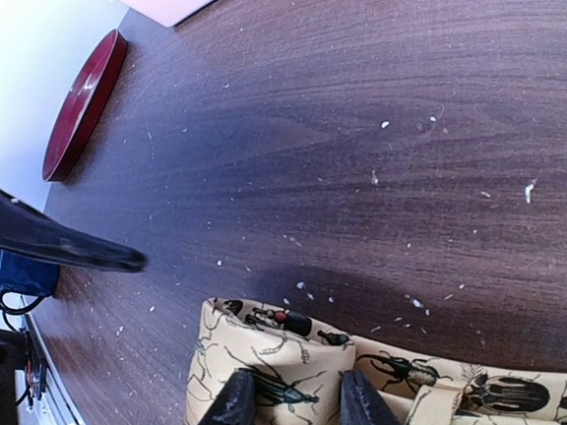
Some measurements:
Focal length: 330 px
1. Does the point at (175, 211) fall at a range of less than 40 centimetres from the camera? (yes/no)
Yes.
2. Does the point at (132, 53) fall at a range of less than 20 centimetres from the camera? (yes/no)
No.
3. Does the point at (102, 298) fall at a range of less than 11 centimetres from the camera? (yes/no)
No.
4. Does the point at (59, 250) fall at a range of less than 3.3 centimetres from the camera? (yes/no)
No.
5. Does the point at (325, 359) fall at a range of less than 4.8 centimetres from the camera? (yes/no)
No.
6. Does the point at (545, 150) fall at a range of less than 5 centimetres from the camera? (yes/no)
No.
